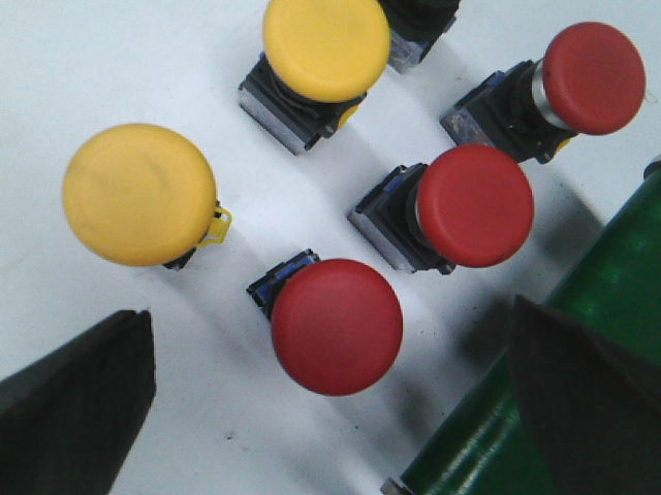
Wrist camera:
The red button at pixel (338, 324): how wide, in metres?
The red button at pixel (338, 324) measures 0.037m across.
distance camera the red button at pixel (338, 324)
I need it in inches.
Relative to the camera, the red button at pixel (338, 324) sits at a depth of 5.6in.
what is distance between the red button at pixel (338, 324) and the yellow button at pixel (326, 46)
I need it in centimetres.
Measured in 3D, the distance from the red button at pixel (338, 324) to the yellow button at pixel (326, 46) is 8.0cm.
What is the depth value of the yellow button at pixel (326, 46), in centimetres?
Relative to the camera, the yellow button at pixel (326, 46) sits at a depth of 14.7cm.
